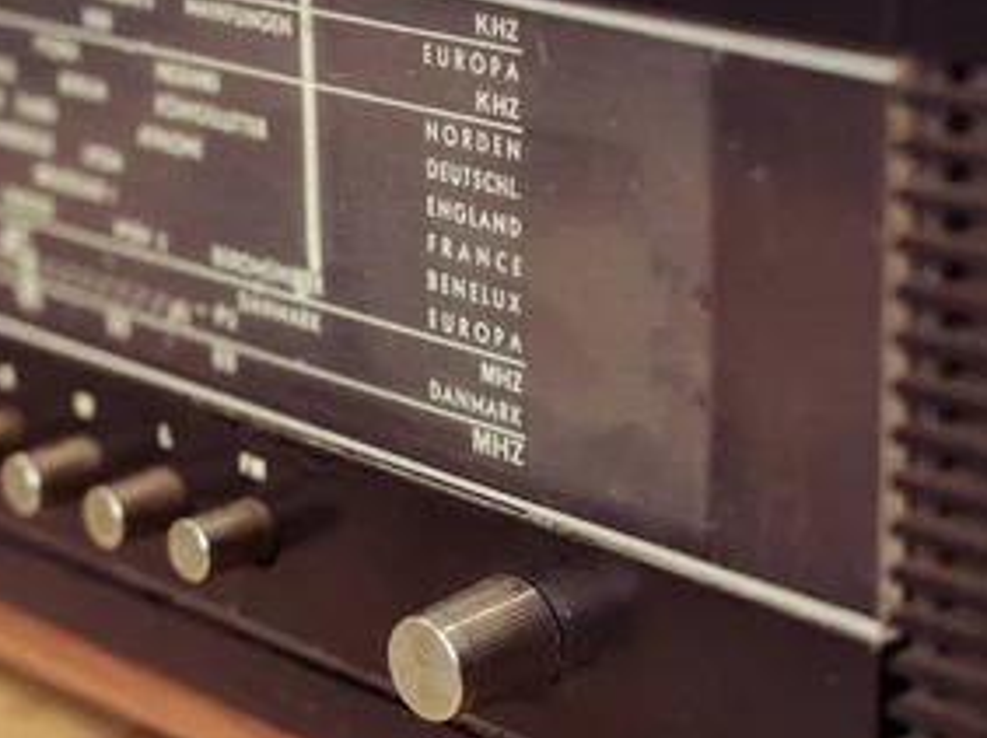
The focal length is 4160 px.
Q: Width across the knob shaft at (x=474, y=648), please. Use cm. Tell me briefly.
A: The knob shaft at (x=474, y=648) is approximately 1.3 cm in width.
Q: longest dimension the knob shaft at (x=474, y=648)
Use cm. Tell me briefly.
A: The physical length of the knob shaft at (x=474, y=648) comes to roughly 2.0 cm.
